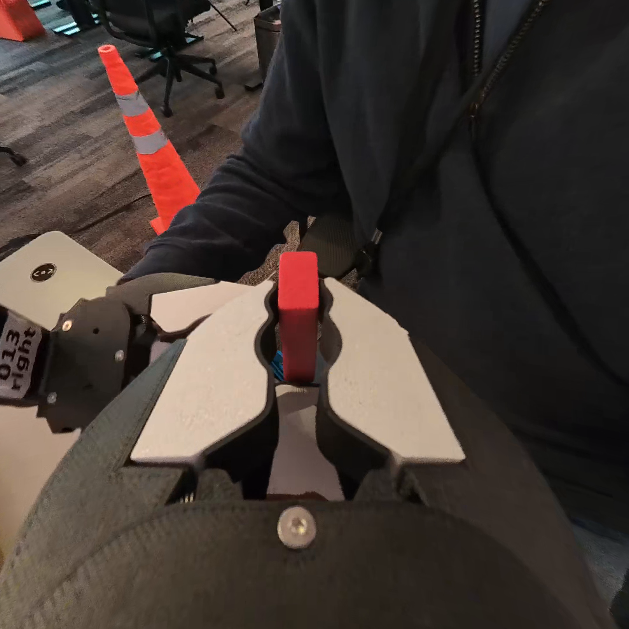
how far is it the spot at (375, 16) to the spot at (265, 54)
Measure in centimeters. About 233.4 cm apart.
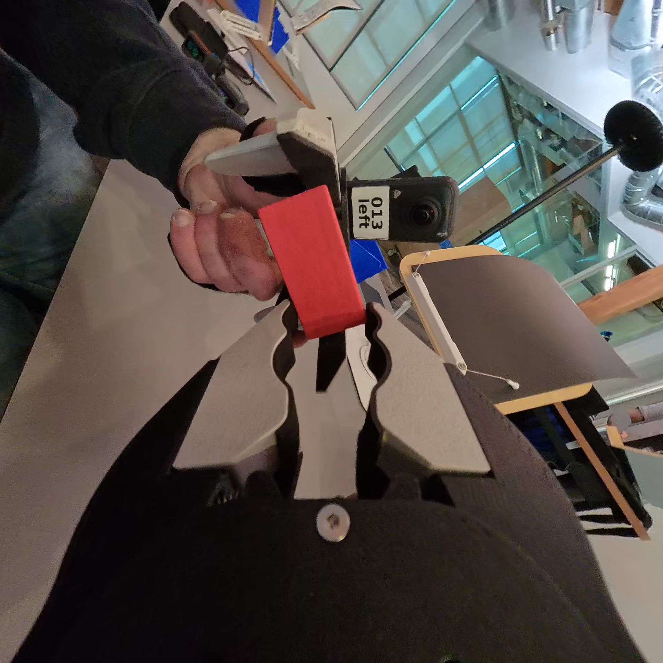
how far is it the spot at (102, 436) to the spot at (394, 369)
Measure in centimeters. About 23.5 cm apart.
